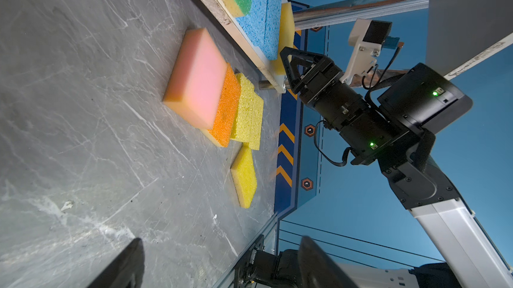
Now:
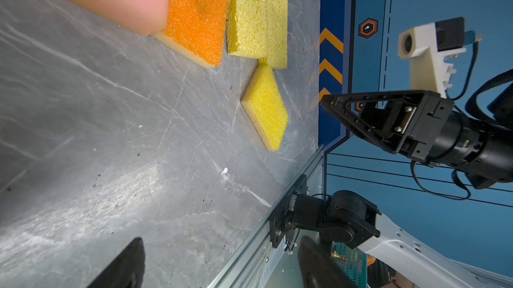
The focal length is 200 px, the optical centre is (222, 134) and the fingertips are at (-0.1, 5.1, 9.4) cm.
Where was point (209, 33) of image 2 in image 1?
[225, 129]
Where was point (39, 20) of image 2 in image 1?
[162, 120]
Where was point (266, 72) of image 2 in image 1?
[247, 152]
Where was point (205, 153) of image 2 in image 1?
[207, 200]
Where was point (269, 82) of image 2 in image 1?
[248, 159]
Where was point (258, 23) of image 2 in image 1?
[246, 122]
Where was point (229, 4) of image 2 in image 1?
[235, 113]
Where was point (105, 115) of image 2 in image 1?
[171, 168]
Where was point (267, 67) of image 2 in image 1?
[248, 149]
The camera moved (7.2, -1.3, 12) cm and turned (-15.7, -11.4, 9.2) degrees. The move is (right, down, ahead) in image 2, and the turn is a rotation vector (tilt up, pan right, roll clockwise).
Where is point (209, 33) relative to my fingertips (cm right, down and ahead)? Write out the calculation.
Same point in image 1: (225, 129)
Lens distortion: small
Corrected for the turn = (225, 129) rotated by (15.7, 11.4, -9.2) degrees = (261, 68)
Parallax in x = 261 - 209 = 52 px
Pixels from centre = 261 - 222 = 39 px
Depth = (focal length * move right - pixels from centre * move ahead) / parallax = (200 * 7.2 - 39 * 12) / 52 = (1440 - 468) / 52 = 972 / 52 = 18.7 cm
Right of the camera ~ -1.1 cm
Down from the camera ~ -8.9 cm
From the fingertips = (right, down, depth) - fingertips = (-1.1, -8.9, 18.7) - (-0.1, 5.1, 9.4) = (-1.0, -14.0, 9.3) cm
Would closing now pinch that exact spot? no
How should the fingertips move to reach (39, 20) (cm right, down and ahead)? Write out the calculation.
Same point in image 1: (162, 120)
Lens distortion: small
Corrected for the turn = (162, 120) rotated by (15.7, 11.4, -9.2) degrees = (196, 71)
Parallax in x = 196 - 39 = 157 px
Pixels from centre = 196 - 222 = -26 px
Depth = (focal length * move right - pixels from centre * move ahead) / parallax = (200 * 7.2 - (-26) * 12) / 157 = (1440 - (-312)) / 157 = 1752 / 157 = 11.2 cm
Right of the camera ~ -10.3 cm
Down from the camera ~ -6.1 cm
From the fingertips = (right, down, depth) - fingertips = (-10.3, -6.1, 11.2) - (-0.1, 5.1, 9.4) = (-10.2, -11.2, 1.8) cm
Would closing now pinch that exact spot? no
